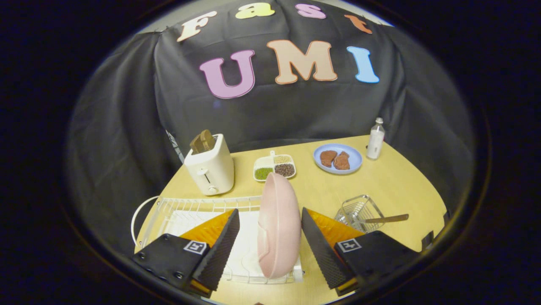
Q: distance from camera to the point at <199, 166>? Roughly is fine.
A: 0.39 meters
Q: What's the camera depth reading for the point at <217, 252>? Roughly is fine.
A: 0.07 meters
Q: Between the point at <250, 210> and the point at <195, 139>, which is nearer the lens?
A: the point at <250, 210>
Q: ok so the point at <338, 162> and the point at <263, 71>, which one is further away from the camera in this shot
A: the point at <263, 71>
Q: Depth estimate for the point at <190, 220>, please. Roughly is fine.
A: 0.34 meters
